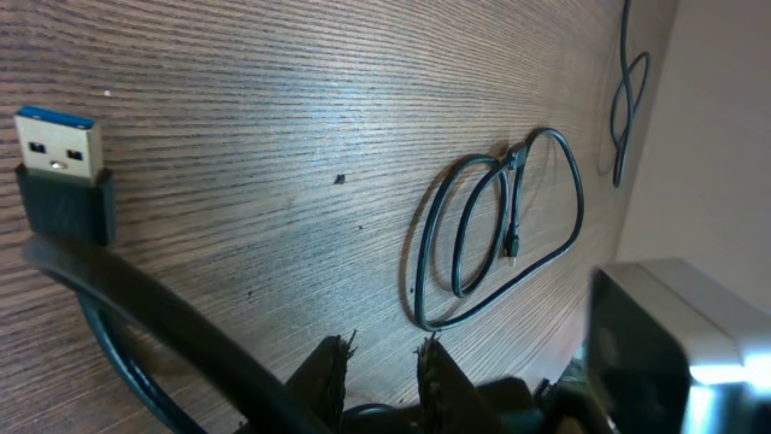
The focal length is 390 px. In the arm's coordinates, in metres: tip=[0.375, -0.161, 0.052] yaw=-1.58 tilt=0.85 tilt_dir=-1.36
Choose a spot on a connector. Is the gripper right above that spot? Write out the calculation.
Connector: at (65, 181)
Going straight down, the gripper lands at: (241, 275)
Offset right in the image ≈ -0.044 m
Offset up in the image ≈ 0.043 m
Image right, in the arm's axes = (cos(yaw), sin(yaw)) = (cos(-1.58), sin(-1.58)) = (-0.009, -1.000)
Image up, in the arm's axes = (-sin(yaw), cos(yaw)) = (1.000, -0.009)
Move = offset right × image right + offset up × image up = -0.044 × (-0.009, -1.000) + 0.043 × (1.000, -0.009) = (0.043, 0.044) m
Target = tip + move = (0.375, -0.161) + (0.043, 0.044) = (0.418, -0.117) m
Length of the move = √(0.043² + 0.044²) = 0.062 m
Lined up (within 0.02 m)? 0.062 ≥ 0.02, so no
